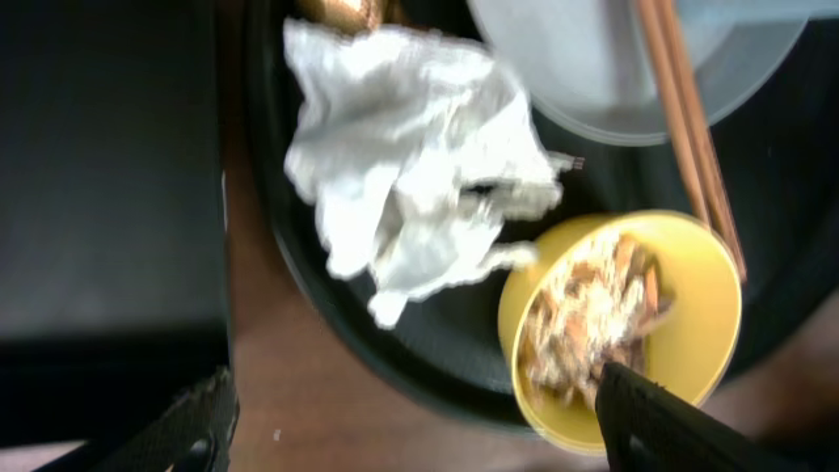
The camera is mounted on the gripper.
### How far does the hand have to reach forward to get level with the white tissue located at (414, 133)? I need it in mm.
About 85 mm along the axis.

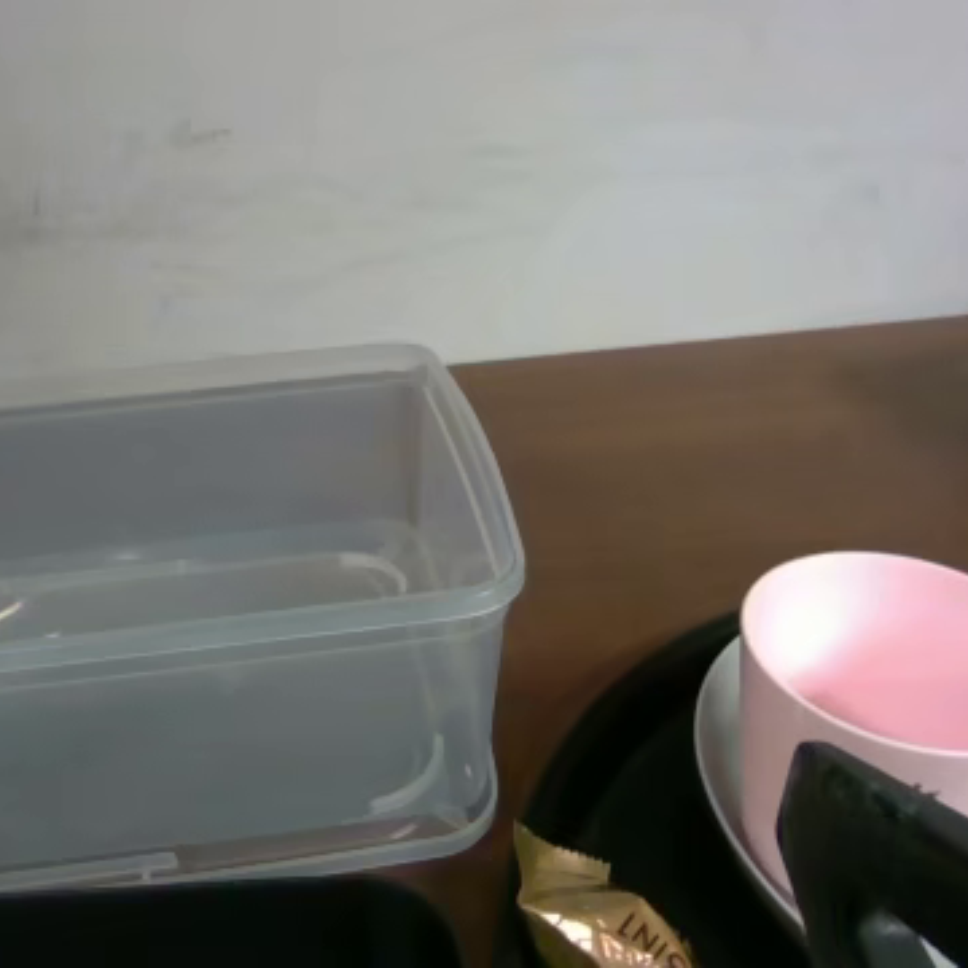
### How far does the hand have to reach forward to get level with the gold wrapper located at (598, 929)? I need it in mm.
About 81 mm along the axis.

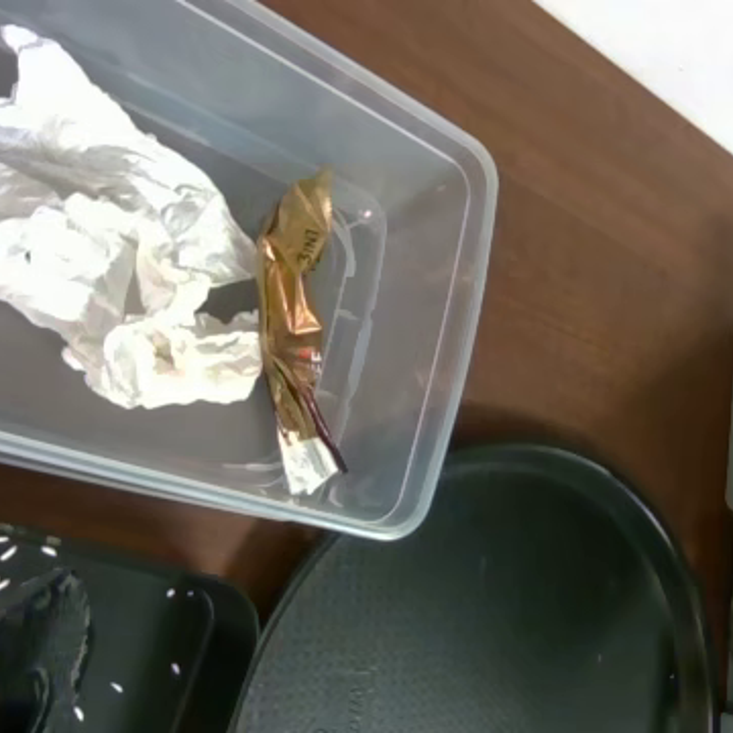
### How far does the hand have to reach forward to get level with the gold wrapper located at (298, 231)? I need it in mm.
About 254 mm along the axis.

